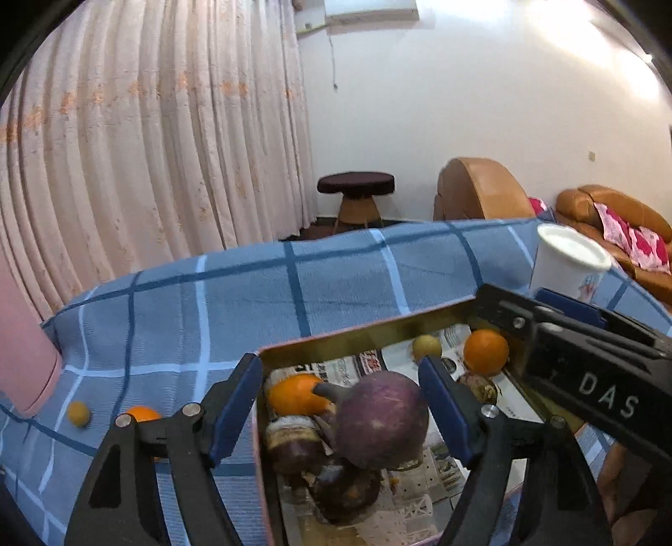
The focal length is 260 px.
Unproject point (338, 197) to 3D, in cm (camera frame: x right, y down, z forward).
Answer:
(0.6, -90.7, 243.7)

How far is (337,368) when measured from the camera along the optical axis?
202 mm

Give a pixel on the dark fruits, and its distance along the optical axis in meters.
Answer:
(294, 441), 0.128 meters

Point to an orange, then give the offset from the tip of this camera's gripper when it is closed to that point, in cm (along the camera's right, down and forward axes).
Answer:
[294,393], offset (-2.8, 3.3, 2.6)

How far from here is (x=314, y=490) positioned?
104mm

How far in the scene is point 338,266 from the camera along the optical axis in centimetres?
27.4

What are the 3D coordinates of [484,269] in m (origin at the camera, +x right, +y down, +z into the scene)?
(0.180, -0.024, 0.280)

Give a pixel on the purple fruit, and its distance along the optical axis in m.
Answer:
[380,422], 0.096 m

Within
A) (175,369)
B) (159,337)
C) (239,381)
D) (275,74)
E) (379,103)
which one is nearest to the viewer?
(239,381)

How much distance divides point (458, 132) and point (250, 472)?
8.238 ft

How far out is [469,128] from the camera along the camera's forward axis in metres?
1.731

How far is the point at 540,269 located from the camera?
0.212 m

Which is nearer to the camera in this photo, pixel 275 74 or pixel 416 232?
pixel 416 232

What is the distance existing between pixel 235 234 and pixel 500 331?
5.043 feet

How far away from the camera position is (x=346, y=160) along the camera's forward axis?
7.404 feet

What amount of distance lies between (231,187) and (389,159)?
1.493 metres

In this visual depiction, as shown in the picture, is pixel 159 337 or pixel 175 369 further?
pixel 159 337

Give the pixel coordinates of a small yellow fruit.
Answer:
[79, 414]

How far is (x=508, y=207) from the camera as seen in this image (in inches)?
35.89

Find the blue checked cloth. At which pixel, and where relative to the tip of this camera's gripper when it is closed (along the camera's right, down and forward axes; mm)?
(336,286), offset (-1, -38, 139)

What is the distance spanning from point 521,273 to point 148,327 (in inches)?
18.30

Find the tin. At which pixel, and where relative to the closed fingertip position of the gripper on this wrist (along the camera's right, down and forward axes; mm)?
[361,336], offset (19, 2, 67)

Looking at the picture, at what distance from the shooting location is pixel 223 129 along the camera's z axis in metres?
1.174
